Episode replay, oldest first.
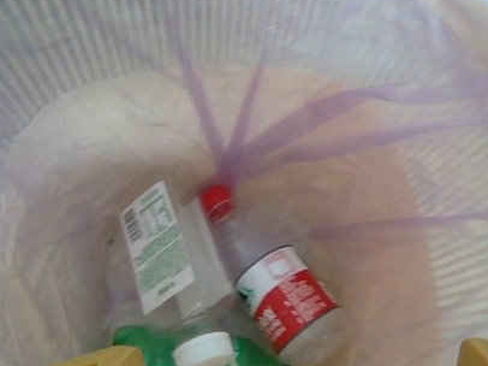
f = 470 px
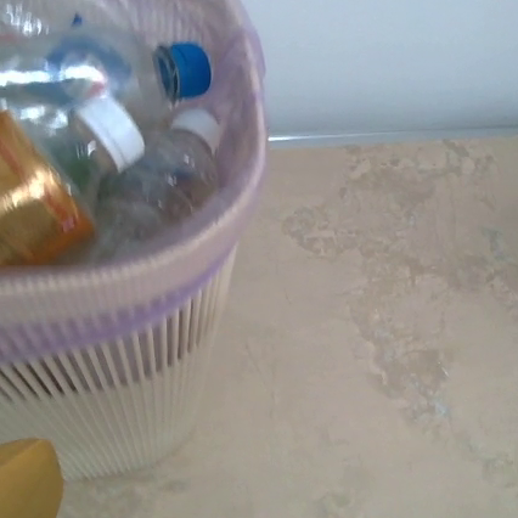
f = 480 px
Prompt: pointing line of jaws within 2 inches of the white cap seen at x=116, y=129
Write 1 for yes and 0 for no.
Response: 0

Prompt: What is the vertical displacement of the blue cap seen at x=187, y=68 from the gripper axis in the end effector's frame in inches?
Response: 2.5 up

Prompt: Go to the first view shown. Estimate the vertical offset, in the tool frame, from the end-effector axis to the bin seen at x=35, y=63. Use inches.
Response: 1.1 up

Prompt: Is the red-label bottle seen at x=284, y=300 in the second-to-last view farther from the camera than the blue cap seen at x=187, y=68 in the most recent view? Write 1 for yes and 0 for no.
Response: 1

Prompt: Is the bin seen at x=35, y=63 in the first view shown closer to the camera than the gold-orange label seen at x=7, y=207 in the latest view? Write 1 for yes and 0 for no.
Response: 0

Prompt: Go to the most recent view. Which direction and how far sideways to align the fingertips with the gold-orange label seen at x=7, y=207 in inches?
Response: 4.1 to the left

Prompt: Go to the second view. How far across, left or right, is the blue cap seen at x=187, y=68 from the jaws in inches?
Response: 2.2 to the left

